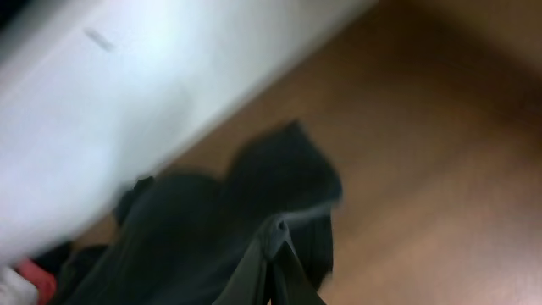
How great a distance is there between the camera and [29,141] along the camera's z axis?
52.9 centimetres

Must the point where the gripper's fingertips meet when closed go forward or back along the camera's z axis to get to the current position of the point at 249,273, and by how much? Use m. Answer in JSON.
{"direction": "back", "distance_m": 0.028}

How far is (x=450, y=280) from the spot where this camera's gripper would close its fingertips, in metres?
0.485

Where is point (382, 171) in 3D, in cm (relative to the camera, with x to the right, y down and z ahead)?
(22.3, 3.9, 53.9)

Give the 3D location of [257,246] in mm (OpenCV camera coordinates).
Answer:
(-3, 29, 83)

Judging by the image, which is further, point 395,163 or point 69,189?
point 69,189

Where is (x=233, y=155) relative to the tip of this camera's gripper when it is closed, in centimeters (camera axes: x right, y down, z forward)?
(-8.8, -2.5, 59.6)

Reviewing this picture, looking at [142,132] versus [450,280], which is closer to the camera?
[450,280]

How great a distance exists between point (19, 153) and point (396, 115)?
764mm

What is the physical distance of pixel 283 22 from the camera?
23.56 inches

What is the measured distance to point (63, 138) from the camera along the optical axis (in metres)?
0.556

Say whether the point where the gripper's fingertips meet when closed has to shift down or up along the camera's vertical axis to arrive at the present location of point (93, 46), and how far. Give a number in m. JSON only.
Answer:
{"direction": "up", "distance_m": 0.212}

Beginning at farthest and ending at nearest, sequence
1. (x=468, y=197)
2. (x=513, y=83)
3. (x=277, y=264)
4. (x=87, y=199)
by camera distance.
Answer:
1. (x=87, y=199)
2. (x=513, y=83)
3. (x=468, y=197)
4. (x=277, y=264)

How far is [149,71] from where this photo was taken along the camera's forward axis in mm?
537

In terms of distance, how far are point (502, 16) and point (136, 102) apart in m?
0.716

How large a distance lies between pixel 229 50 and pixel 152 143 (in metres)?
0.299

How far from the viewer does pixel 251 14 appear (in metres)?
0.550

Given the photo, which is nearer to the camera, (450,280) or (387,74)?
(450,280)

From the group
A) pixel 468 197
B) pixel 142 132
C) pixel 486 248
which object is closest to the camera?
pixel 486 248

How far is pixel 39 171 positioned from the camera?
1.934ft

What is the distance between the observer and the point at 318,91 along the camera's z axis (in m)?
0.661

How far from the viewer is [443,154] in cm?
50.7

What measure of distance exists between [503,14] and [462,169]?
286 mm

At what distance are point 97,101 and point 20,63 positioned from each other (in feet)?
0.408

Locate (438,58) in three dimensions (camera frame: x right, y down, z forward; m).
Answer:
(0.359, -0.198, 0.577)

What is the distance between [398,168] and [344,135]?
0.129 m

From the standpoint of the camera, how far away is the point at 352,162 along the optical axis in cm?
56.9
